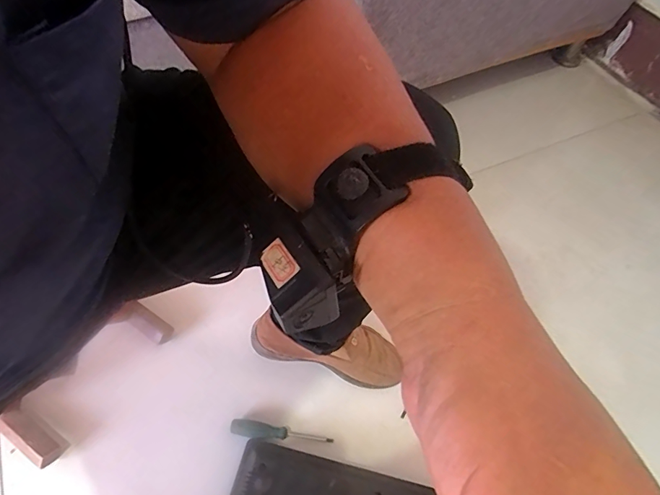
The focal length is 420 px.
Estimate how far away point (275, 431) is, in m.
0.640
